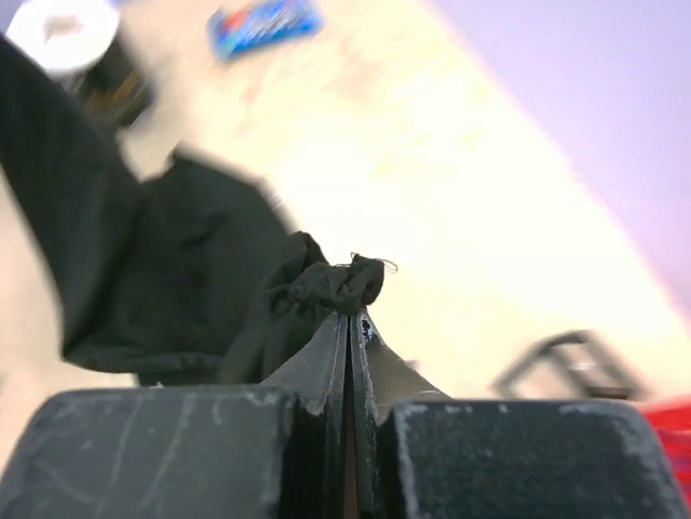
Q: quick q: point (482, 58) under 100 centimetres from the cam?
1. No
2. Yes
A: 2
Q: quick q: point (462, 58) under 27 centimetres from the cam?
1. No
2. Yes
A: 1
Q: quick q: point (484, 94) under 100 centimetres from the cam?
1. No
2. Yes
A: 2
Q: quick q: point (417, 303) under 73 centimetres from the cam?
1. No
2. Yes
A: 2
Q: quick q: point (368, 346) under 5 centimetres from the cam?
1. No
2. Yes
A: 1
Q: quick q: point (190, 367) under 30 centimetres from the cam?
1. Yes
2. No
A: 2
